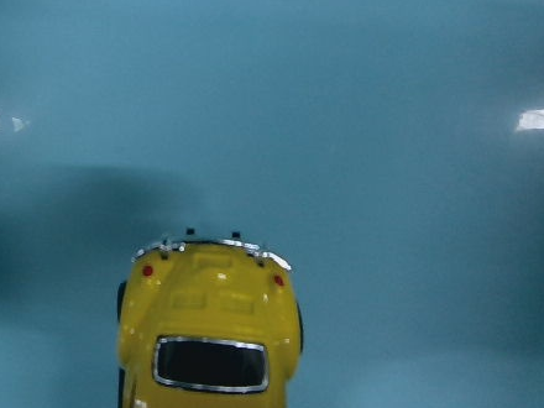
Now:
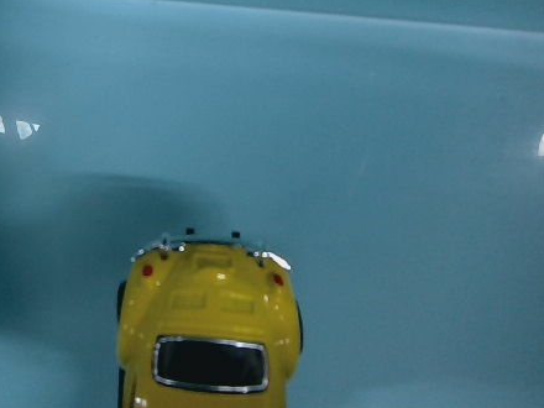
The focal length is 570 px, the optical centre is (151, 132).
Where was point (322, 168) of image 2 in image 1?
[284, 103]
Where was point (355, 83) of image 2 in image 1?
[312, 21]
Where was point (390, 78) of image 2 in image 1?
[344, 16]
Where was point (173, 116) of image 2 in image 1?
[146, 60]
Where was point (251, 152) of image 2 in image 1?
[219, 90]
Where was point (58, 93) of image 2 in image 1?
[38, 41]
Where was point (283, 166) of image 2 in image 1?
[249, 102]
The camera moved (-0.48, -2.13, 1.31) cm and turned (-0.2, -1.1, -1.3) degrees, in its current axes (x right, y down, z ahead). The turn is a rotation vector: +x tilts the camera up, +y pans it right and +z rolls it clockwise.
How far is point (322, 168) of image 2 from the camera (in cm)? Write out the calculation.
Match in image 1: (284, 103)
Lens distortion: small
With the camera's turn undone = (284, 103) rotated by (0.2, 1.1, 1.3) degrees = (296, 104)
Parallax in y = 104 - 168 = -64 px
Pixels from centre = 104 - 132 = -28 px
Depth = (focal length * move down - pixels from centre * move ahead) / parallax = (570 * (-2.13) - (-28) * 1.31) / (-64) = (-1214.1 - (-36.68)) / (-64) = -1177.42 / (-64) = 18.4 cm
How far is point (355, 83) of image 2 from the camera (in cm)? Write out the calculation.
Match in image 1: (312, 21)
Lens distortion: small
With the camera's turn undone = (312, 21) rotated by (0.2, 1.1, 1.3) degrees = (327, 22)
Parallax in y = 22 - 83 = -61 px
Pixels from centre = 22 - 132 = -110 px
Depth = (focal length * move down - pixels from centre * move ahead) / parallax = (570 * (-2.13) - (-110) * 1.31) / (-61) = (-1214.1 - (-144.1)) / (-61) = -1070 / (-61) = 17.5 cm
